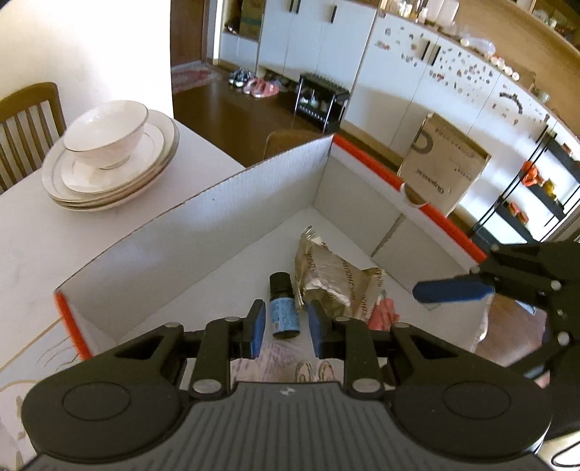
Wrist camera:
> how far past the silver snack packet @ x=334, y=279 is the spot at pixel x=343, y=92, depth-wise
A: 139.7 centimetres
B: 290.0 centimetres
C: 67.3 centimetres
A: 139.7 centimetres
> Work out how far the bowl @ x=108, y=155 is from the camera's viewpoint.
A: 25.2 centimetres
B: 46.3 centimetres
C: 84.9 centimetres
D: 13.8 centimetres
A: 25.2 centimetres
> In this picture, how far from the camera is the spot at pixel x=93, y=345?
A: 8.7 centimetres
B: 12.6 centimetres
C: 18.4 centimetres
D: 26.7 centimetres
B: 12.6 centimetres
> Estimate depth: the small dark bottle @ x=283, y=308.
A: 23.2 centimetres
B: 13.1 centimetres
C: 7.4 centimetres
A: 23.2 centimetres
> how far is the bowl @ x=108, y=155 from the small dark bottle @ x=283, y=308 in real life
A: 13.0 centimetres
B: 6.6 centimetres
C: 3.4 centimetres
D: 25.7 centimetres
D: 25.7 centimetres
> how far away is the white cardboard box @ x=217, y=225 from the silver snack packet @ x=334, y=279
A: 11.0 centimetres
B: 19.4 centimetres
A: 11.0 centimetres
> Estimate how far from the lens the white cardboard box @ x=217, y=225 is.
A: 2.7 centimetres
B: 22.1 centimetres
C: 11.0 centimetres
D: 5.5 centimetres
B: 22.1 centimetres
